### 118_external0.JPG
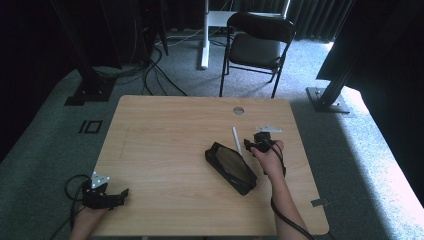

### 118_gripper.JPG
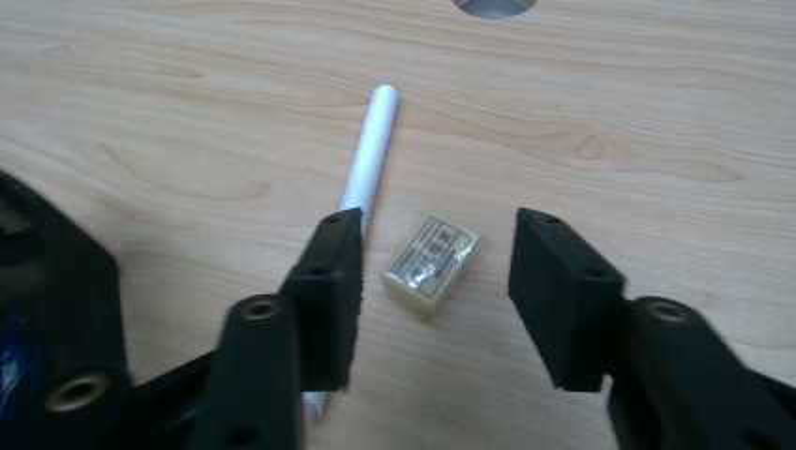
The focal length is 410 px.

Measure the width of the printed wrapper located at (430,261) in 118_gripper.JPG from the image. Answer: 22 millimeters
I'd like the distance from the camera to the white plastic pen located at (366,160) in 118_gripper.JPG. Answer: 171 millimeters
